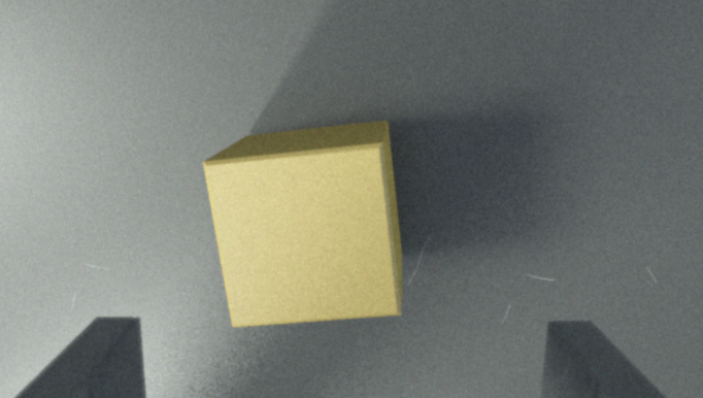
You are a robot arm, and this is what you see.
The camera is separated from the spot at pixel x=528, y=227 by 24.3 centimeters.
The camera sees the spot at pixel x=472, y=0 at a depth of 22.3 centimeters.
From the lens, the cube near x=307, y=225 is about 19.1 centimeters away.
The depth at the spot at pixel x=432, y=159 is 24.0 centimeters.
Of the spot at pixel x=353, y=291 and the spot at pixel x=483, y=99, the one in front from the camera's view is the spot at pixel x=353, y=291.
